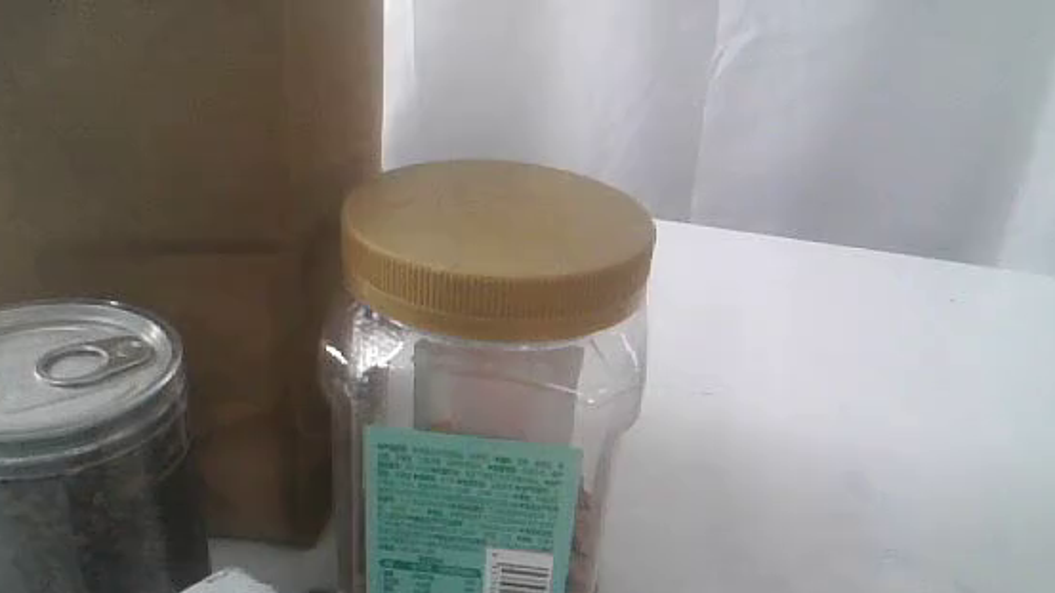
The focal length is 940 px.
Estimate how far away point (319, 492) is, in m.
0.38
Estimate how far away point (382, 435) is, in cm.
26.9
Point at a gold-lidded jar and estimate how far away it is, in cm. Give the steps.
Position in the image: (493, 382)
Edges: (331, 404), (616, 446)
Size in pixels = sqrt((616 - 331)^2 + (446 - 404)^2) = 288 px
True size ≈ 8.4 cm
Distance from the camera = focal length * true size / size in pixels = 940 * 8.4 / 288 = 27.4 cm
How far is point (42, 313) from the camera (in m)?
0.29
